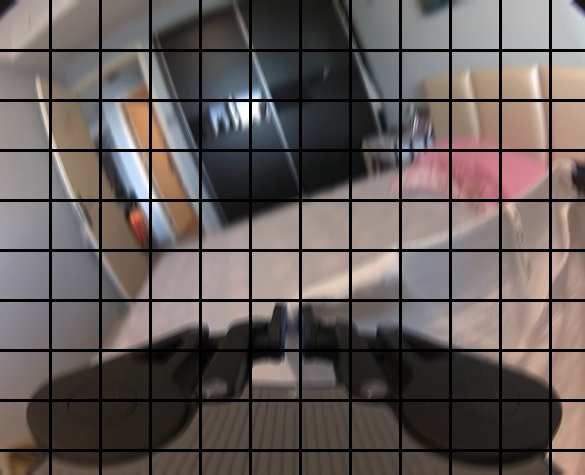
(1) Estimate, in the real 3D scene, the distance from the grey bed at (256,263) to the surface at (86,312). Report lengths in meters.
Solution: It comes to 1.36 metres.
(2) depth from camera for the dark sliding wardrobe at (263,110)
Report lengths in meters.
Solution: Roughly 2.11 metres.
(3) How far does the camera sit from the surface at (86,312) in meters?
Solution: Roughly 1.41 metres from the viewpoint.
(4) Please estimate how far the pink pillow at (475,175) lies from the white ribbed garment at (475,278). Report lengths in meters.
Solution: Around 0.92 metres.
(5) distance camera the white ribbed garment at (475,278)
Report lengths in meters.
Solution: I'd say 0.16 metres.
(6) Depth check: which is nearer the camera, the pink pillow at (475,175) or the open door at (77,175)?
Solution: The pink pillow is closer.
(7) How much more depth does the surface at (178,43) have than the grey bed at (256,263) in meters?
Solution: Something like 0.68 metres.
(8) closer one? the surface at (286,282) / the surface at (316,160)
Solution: It looks like the surface at (286,282) is nearer.
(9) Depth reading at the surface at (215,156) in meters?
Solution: 2.21 metres or so.
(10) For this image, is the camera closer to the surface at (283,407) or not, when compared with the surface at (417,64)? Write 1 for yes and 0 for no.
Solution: 1
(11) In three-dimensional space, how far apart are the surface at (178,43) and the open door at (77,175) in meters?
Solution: 1.41 metres or so.
